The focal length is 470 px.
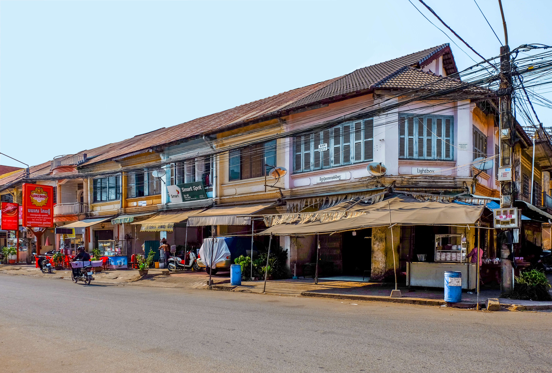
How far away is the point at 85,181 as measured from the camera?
3216 centimetres

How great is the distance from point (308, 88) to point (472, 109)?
34.3ft

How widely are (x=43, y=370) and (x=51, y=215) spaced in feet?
94.8

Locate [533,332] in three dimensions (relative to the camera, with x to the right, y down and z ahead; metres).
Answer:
(4.38, 2.49, 7.94)

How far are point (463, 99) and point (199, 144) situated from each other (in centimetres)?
1315

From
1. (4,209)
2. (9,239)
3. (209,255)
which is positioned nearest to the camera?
(209,255)

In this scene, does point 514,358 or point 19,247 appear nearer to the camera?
point 514,358

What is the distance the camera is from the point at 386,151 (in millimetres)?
16312

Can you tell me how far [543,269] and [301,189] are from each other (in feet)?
30.4

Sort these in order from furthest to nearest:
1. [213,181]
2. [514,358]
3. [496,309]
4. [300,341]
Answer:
[213,181] → [496,309] → [300,341] → [514,358]

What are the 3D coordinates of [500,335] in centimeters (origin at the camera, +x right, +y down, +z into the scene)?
(369, 246, 769)

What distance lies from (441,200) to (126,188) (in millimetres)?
20312

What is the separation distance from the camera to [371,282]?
16578 mm

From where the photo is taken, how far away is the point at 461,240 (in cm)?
1445

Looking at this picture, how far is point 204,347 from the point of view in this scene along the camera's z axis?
23.4ft

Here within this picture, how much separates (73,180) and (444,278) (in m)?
28.6

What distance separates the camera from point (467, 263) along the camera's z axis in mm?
13867

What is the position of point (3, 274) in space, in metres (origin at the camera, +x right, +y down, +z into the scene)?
(-15.56, 5.02, 26.70)

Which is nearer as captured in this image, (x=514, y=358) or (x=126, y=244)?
(x=514, y=358)

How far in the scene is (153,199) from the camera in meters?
27.1

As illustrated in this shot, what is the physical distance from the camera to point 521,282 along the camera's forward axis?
1224 cm

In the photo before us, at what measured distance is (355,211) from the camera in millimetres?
14594

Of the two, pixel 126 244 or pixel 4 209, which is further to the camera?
pixel 4 209
